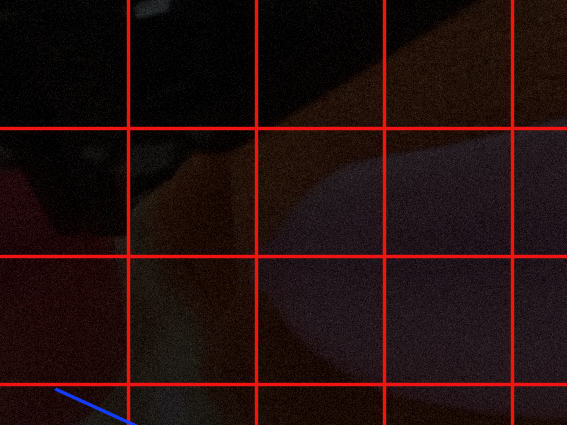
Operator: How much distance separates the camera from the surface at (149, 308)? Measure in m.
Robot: 0.247 metres
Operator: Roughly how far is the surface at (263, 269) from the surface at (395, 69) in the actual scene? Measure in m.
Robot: 0.075 metres
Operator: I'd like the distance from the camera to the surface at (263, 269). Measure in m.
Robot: 0.160 metres
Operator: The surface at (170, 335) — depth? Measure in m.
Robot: 0.242 metres
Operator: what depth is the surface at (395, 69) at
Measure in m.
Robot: 0.205 metres
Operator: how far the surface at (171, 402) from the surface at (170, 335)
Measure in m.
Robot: 0.023 metres
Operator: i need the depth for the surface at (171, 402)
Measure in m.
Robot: 0.230 metres
